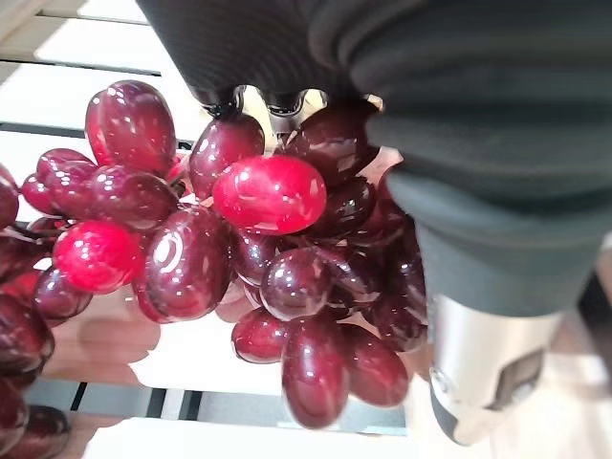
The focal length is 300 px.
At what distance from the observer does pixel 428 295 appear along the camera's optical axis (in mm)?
74

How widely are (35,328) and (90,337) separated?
2.5 centimetres

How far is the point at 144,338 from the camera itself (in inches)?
5.11

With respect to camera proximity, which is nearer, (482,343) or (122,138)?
(482,343)

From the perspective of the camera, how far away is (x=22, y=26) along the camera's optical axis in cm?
23.5

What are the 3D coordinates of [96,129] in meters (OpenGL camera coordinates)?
(-0.079, 0.044, -0.109)

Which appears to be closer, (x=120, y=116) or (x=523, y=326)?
(x=523, y=326)

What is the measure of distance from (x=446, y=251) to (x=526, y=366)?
0.109 feet

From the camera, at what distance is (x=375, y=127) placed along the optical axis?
6.1cm

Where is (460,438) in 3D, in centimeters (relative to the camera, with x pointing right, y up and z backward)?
(4.2, -5.4, -8.6)

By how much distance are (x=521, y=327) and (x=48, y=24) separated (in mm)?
371

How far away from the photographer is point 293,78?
0.078m

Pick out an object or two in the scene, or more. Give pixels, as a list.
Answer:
- grapes [239, 250]

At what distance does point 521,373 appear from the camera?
0.068m

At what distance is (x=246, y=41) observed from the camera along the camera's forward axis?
2.48 inches

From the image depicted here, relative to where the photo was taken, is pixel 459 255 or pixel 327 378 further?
pixel 327 378

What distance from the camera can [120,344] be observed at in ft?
0.420

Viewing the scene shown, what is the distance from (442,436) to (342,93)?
0.427ft
